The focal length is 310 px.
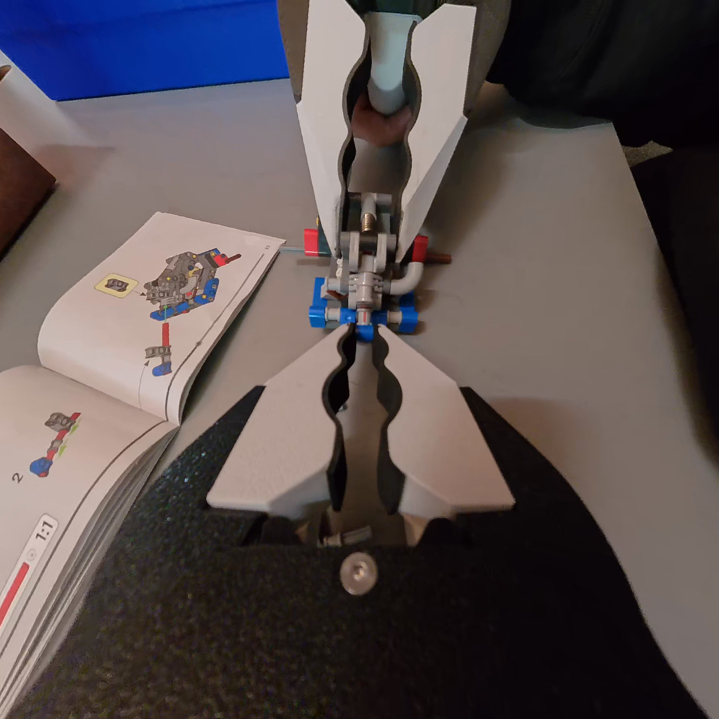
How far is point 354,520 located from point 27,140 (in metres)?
0.43

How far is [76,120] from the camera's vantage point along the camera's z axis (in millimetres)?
293

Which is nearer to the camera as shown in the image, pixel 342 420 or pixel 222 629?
pixel 222 629

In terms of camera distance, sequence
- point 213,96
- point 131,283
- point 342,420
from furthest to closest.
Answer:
point 213,96 > point 131,283 > point 342,420

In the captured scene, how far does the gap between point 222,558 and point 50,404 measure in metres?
0.18

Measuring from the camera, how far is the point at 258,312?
7.54 inches

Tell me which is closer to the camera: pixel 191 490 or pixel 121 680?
pixel 121 680

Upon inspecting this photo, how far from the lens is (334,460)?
7.3cm

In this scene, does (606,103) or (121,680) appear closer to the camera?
(121,680)

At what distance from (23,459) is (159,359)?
72 mm

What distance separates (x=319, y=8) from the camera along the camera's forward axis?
128 mm

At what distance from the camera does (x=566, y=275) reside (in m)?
0.18

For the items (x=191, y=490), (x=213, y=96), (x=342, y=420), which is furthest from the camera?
(x=213, y=96)

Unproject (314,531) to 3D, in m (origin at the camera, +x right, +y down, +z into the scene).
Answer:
(-0.019, 0.074, 0.132)

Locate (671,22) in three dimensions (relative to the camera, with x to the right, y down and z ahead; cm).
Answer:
(17.9, -19.3, 17.6)

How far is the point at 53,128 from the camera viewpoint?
0.29 m

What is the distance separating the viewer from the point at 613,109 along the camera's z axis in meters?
0.22

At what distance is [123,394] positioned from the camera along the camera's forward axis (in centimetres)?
17.3

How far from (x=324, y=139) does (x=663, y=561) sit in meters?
0.23

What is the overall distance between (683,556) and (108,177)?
0.43 meters

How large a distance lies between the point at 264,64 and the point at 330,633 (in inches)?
15.33

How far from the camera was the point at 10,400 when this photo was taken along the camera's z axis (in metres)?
0.16

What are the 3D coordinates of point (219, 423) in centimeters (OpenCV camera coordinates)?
(-3.7, 1.7, 8.3)
